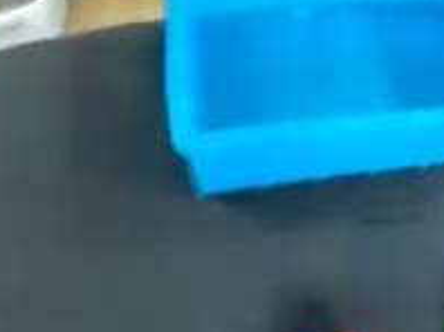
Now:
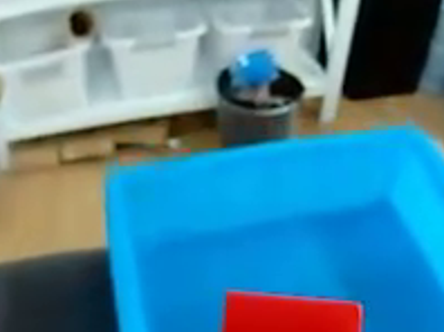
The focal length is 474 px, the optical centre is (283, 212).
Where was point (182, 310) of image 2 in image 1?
[233, 70]
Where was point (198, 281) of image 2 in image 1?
[251, 47]
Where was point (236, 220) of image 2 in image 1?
out of view
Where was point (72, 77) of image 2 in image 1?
out of view
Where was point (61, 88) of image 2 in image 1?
out of view
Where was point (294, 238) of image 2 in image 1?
[346, 20]
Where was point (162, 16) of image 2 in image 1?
out of view
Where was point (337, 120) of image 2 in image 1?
out of view
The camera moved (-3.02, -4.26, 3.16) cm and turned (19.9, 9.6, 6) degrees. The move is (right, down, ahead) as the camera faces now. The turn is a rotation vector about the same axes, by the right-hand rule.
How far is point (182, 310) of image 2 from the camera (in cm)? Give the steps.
In image 1: (233, 70)
Lens distortion: too large to triangulate
Depth by eye ≈ 29.9 cm
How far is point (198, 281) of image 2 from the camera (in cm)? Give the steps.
In image 1: (251, 47)
Lens distortion: too large to triangulate
Depth by eye ≈ 31.5 cm
